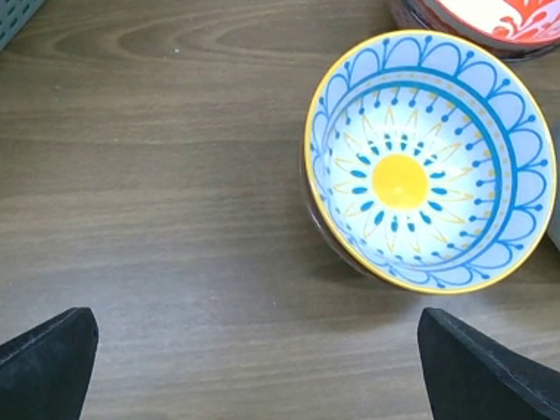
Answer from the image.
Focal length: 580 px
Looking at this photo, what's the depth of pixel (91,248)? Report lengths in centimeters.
Around 30.2 centimeters.

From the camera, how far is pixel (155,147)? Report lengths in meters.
Roughly 0.323 meters from the viewpoint.

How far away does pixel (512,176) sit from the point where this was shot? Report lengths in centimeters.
Roughly 28.2 centimeters.

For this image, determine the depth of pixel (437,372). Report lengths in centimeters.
Pixel (437,372) sits about 13.4 centimeters away.

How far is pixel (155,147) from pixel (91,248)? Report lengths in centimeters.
6.6 centimeters

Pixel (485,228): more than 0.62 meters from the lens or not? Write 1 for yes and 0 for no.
0

